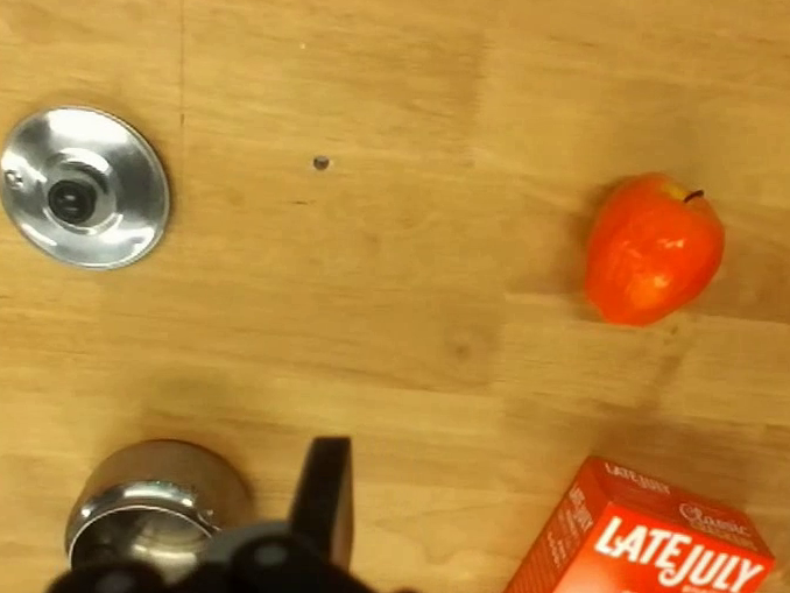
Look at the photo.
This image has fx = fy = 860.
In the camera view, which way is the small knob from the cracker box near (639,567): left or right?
left
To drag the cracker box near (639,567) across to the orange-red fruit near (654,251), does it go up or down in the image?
up
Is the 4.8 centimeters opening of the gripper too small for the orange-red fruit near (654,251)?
yep
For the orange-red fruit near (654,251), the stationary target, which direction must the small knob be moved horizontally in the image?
right
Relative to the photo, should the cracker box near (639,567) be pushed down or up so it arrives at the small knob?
up
